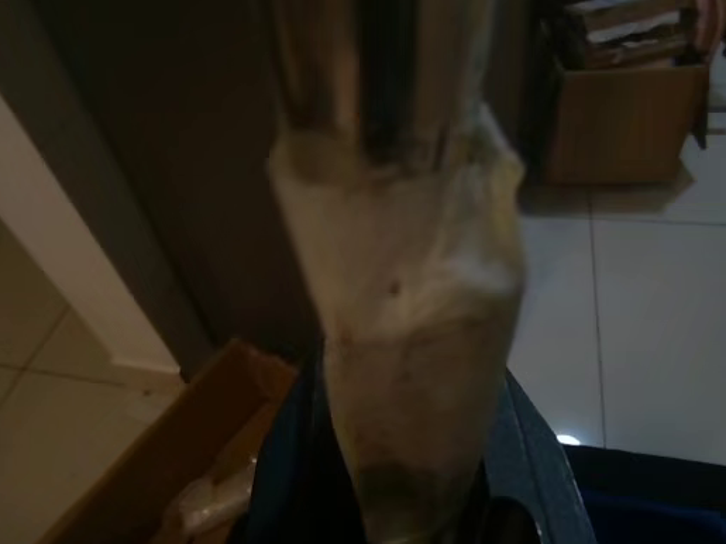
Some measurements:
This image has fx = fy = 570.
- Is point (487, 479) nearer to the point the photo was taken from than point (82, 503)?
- Yes
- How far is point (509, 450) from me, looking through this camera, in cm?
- Approximately 6.8 cm
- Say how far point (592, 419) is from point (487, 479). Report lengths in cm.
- Approximately 97.4 cm
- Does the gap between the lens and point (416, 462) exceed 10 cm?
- No
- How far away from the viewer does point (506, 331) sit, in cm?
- Approximately 6.0 cm
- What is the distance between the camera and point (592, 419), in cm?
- Approximately 93.9 cm
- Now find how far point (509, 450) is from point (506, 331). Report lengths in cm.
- Approximately 1.8 cm
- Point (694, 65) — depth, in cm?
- Approximately 107.3 cm
